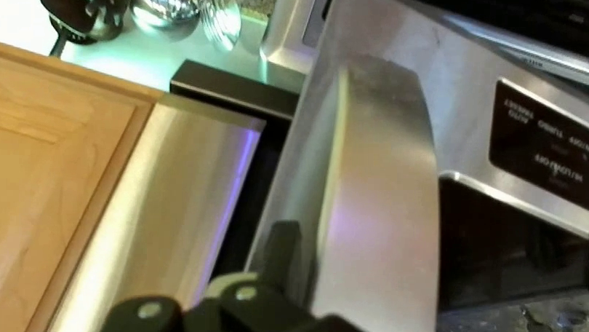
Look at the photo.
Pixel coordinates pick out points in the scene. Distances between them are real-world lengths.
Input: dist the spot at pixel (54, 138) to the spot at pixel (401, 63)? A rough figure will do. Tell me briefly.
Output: roughly 31 cm
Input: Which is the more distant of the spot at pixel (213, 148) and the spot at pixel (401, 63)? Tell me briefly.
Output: Farther: the spot at pixel (213, 148)
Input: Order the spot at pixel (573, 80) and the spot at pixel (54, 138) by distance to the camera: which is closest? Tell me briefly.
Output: The spot at pixel (54, 138), by the look of it.
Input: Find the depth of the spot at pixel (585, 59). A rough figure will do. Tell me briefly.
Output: About 79 cm.
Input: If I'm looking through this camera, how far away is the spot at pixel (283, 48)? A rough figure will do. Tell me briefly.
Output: The camera is 76 cm from the spot at pixel (283, 48).
